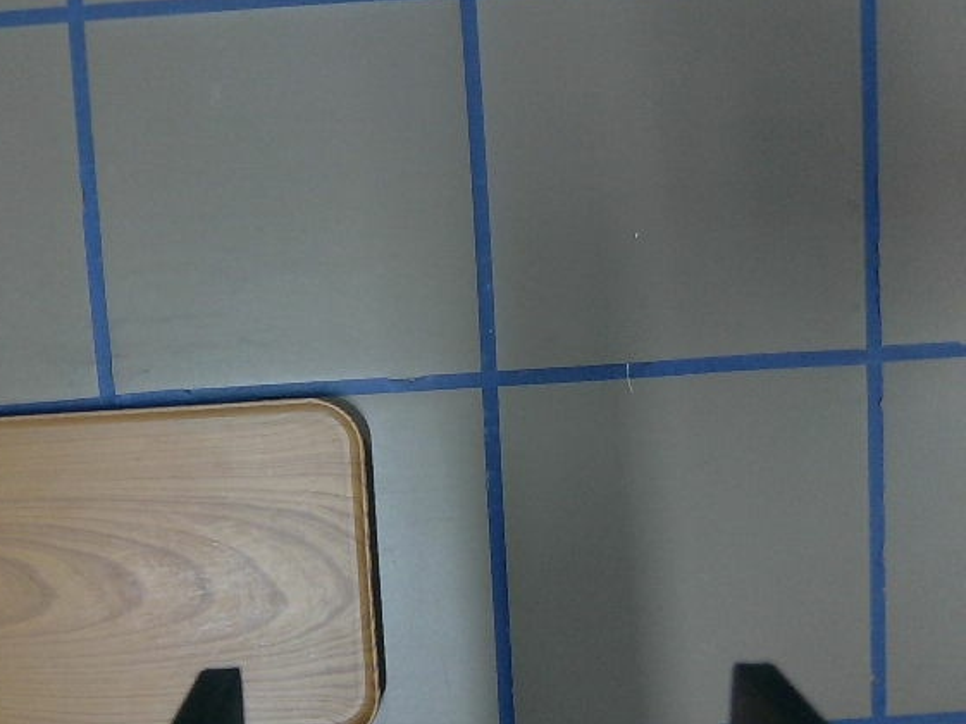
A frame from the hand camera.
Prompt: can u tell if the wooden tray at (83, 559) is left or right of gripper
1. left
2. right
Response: 1

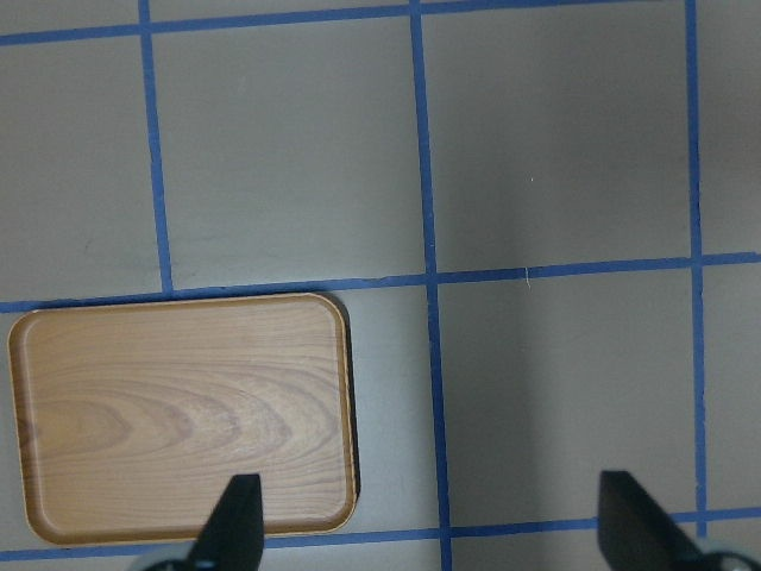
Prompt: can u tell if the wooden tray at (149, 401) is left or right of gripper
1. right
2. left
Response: 2

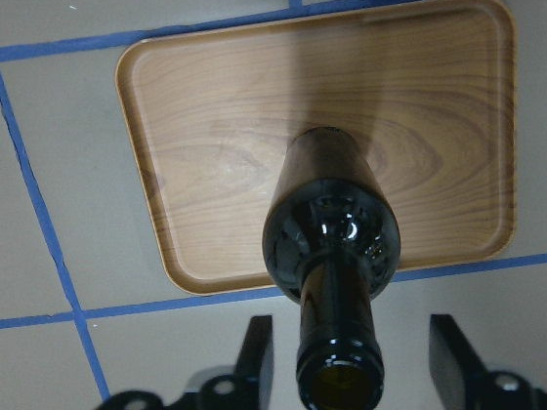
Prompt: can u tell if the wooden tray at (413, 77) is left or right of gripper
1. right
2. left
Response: 1

